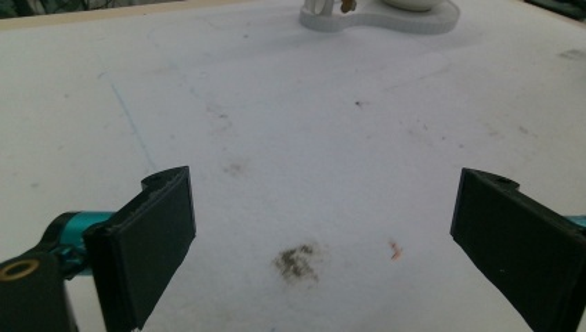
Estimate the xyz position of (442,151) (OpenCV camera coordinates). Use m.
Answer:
(0.115, -0.011, 0.230)

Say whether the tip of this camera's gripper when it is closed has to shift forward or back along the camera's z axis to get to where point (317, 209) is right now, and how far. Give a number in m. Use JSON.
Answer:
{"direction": "forward", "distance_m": 0.067}

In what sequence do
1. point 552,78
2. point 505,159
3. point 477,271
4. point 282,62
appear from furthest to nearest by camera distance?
point 552,78 → point 282,62 → point 505,159 → point 477,271

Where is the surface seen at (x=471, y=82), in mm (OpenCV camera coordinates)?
(187, -88, 313)

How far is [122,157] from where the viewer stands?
0.635 feet

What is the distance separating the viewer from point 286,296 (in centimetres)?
14.4

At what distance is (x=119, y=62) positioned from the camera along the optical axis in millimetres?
269

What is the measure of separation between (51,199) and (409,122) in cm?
25.4

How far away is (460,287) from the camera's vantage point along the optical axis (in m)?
0.157

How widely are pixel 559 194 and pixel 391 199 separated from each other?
127 mm

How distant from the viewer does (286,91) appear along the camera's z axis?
26.4 centimetres

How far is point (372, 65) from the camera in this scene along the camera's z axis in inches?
12.34

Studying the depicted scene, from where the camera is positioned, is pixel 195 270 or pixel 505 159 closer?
pixel 195 270

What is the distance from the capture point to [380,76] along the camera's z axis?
0.299 metres

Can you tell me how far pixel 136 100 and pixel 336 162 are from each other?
16.3cm

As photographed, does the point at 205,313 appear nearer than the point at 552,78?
Yes

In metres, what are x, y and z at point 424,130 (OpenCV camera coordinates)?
(0.108, -0.029, 0.246)

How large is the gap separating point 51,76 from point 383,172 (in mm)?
276

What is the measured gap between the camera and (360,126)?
0.790 ft

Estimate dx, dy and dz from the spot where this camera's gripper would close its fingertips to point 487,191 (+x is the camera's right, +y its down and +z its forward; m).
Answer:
(0.046, 0.000, -0.028)

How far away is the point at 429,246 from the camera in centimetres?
17.1

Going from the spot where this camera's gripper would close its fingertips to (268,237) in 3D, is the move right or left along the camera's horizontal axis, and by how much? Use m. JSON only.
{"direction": "left", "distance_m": 0.023}

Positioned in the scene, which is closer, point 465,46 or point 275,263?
point 275,263

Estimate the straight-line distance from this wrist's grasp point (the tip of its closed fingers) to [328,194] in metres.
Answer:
0.078

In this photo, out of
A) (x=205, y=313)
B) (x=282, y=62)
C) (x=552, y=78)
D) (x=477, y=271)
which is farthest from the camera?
(x=552, y=78)

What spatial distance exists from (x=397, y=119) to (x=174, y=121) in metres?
0.178

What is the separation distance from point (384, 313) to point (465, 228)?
7.2cm
